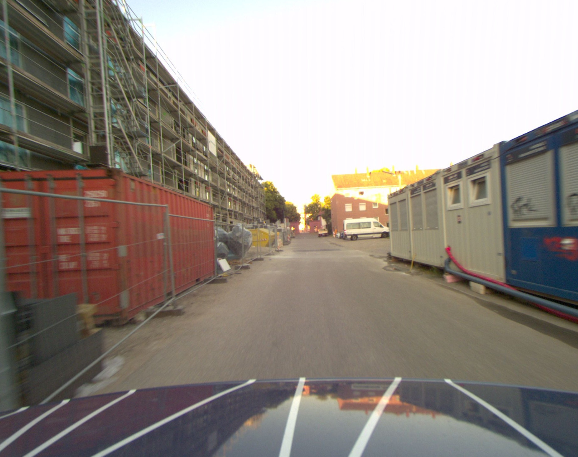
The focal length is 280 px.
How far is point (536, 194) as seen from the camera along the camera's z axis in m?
4.57

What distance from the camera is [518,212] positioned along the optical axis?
16.2 feet

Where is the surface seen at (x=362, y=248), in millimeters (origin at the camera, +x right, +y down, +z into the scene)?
(5896, 1605, 22187)

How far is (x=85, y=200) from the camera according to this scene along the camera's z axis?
4.78 metres

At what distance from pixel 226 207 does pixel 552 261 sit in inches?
1219

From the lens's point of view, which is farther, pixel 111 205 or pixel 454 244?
pixel 454 244

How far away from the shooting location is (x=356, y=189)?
5513 cm

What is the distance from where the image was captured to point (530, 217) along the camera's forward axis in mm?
4718

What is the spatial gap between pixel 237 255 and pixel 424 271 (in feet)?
27.2

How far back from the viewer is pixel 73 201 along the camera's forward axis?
187 inches

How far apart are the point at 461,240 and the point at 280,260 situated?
418 inches

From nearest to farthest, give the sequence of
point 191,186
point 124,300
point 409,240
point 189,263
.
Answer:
point 124,300
point 189,263
point 409,240
point 191,186

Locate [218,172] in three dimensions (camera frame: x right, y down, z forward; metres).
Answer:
(-7.95, -6.32, 33.05)

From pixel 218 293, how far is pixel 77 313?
3.64 m

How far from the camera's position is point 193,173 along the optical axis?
76.3ft

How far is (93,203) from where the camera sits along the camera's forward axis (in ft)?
15.7

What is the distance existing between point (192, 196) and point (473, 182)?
2049 centimetres

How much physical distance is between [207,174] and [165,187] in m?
12.5

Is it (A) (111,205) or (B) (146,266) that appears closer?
(A) (111,205)

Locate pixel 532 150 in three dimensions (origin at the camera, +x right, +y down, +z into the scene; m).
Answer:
(4.12, -1.32, 4.60)

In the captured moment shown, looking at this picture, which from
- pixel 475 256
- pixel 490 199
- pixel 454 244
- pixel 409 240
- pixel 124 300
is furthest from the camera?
pixel 409 240

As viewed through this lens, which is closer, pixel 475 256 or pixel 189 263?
pixel 475 256

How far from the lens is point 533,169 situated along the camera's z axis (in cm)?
463
